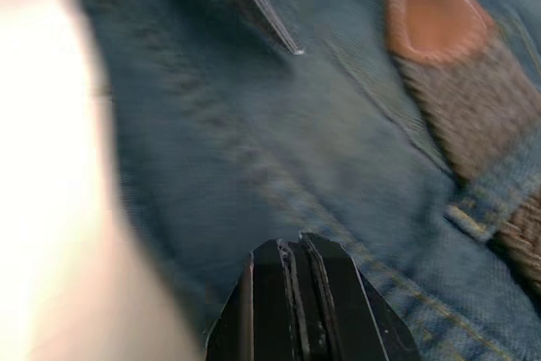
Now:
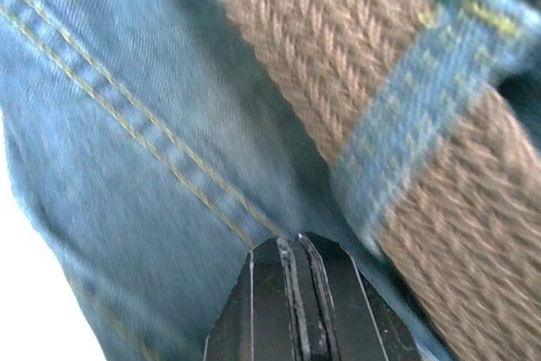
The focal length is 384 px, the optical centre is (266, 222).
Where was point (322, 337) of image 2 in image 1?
on the gripper
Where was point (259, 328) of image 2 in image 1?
on the gripper
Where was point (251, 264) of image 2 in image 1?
on the gripper
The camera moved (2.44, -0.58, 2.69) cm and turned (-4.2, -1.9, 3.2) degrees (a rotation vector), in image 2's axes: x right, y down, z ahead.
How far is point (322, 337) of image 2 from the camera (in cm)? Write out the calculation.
In image 1: it moves with the camera, so can't triangulate
Estimated depth ≈ 6.2 cm
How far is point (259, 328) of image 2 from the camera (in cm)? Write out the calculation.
In image 1: it moves with the camera, so can't triangulate
Estimated depth ≈ 6.0 cm
